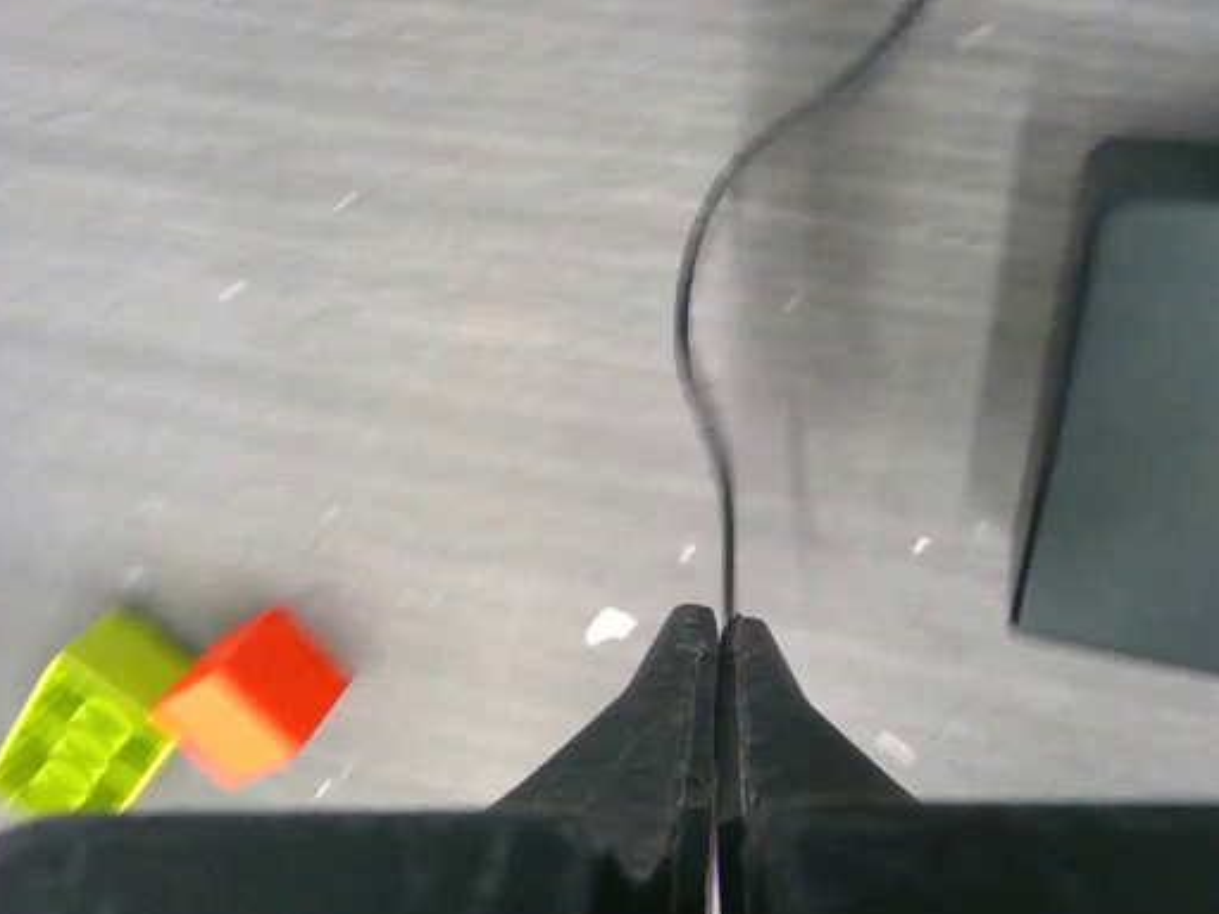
- What's the grasp width for the orange wooden block seen at [244, 708] (metres)? Answer in JSON.
- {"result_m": 0.035}
- How far off is the orange wooden block seen at [244, 708] from whoever took this picture (metres)? Answer in JSON.
- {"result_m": 0.215}
